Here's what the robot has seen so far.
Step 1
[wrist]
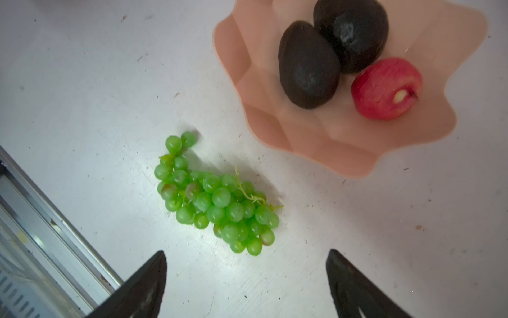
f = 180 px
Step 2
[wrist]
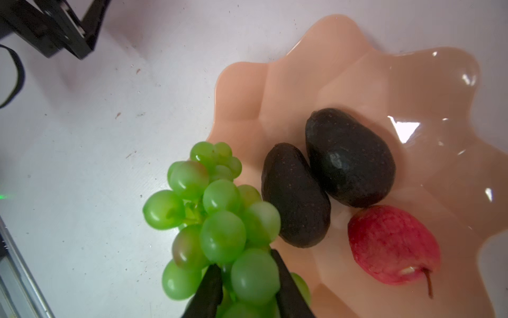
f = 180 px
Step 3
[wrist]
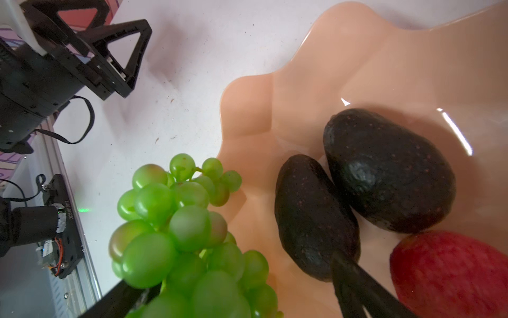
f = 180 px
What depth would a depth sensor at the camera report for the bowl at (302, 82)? 15.5 centimetres, roughly.
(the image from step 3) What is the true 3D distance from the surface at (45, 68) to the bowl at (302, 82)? Somewhere around 25.4 centimetres.
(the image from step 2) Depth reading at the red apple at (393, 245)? 12.5 centimetres or so.
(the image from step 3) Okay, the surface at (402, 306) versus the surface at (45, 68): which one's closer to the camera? I'd say the surface at (402, 306).
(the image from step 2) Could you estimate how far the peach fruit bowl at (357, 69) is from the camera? The peach fruit bowl at (357, 69) sits about 16.0 centimetres away.
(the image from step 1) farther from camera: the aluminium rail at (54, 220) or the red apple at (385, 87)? That would be the aluminium rail.
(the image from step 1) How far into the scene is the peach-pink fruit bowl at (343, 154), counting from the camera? Its depth is about 18.6 centimetres.
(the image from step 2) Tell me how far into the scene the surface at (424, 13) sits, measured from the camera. Its depth is about 19.5 centimetres.
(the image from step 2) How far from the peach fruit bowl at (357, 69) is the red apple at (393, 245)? It comes to 13.7 centimetres.
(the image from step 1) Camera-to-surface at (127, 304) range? Maybe 6.3 centimetres.
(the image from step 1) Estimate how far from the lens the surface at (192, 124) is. It's 23.5 centimetres away.
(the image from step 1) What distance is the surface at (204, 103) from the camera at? Its depth is about 23.5 centimetres.
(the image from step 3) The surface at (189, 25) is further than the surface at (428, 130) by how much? About 16.0 centimetres.
